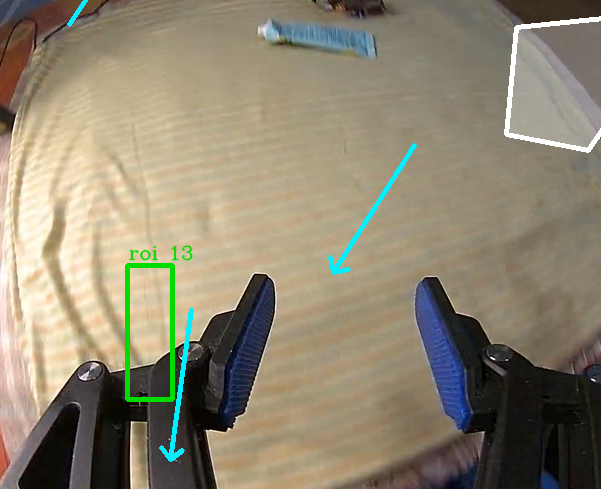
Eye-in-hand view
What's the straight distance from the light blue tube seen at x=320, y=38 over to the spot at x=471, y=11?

23.8 cm.

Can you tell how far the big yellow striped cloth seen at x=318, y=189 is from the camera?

22.3 cm.

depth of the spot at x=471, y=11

33.9 cm.

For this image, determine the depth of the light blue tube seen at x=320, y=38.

27.4 cm.

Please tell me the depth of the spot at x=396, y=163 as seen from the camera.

23.4 cm.

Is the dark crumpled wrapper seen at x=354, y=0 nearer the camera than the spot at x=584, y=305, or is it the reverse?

The spot at x=584, y=305.

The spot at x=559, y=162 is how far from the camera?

24.7 cm.

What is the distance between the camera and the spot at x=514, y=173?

23.7 cm.

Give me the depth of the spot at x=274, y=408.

17.4 cm.

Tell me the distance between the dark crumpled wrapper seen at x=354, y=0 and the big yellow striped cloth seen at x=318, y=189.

22.1 cm.

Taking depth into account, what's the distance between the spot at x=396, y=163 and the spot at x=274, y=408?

17.6 cm.

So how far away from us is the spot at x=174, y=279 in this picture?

19.7 cm.

